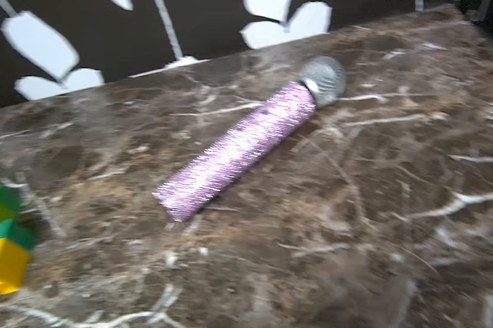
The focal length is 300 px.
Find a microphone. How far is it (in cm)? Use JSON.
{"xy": [289, 108], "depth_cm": 31.2}
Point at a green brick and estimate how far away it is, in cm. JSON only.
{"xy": [6, 229], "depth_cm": 28.9}
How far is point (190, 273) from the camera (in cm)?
26.5
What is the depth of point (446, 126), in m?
0.312
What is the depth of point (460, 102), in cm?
32.9
